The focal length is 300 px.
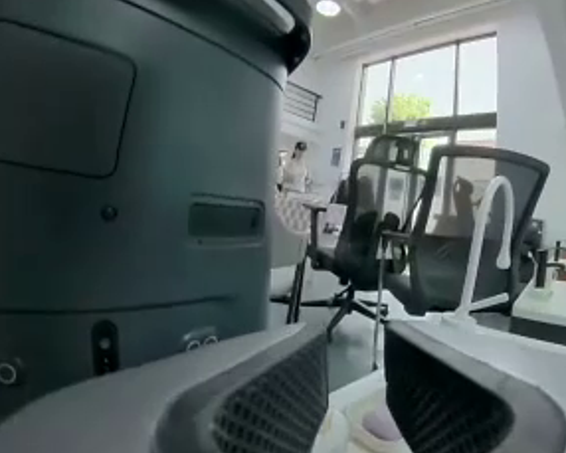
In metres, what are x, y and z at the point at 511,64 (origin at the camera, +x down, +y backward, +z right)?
(-2.466, -3.280, 3.435)

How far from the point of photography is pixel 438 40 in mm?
4245

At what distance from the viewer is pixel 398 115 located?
519.4 centimetres

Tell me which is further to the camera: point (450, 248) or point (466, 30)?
point (466, 30)

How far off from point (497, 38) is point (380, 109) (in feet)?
8.678

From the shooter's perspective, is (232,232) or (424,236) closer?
(232,232)

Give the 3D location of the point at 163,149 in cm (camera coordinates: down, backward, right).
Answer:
(-7.5, -30.3, -12.5)

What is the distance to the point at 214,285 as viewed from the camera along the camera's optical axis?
37.0cm

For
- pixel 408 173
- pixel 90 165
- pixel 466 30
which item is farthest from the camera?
pixel 466 30

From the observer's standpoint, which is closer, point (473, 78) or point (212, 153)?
point (212, 153)

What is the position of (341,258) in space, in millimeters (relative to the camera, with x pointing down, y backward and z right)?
(165, -1509, 289)

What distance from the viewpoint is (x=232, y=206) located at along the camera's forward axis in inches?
14.83

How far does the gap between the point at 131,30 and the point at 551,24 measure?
2668 millimetres

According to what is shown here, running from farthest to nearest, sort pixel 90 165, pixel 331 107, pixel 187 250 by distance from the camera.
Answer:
pixel 331 107, pixel 187 250, pixel 90 165

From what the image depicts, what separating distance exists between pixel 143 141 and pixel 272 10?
22.6cm

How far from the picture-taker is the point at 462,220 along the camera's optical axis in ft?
2.883

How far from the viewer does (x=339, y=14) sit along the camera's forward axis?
5252 millimetres

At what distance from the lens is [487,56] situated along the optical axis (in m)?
3.673

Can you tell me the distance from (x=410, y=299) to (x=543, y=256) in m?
0.596

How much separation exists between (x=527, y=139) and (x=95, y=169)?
192.29 inches

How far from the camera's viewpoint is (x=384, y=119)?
17.981 ft

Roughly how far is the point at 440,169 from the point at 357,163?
1.862ft

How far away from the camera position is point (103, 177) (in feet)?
0.881
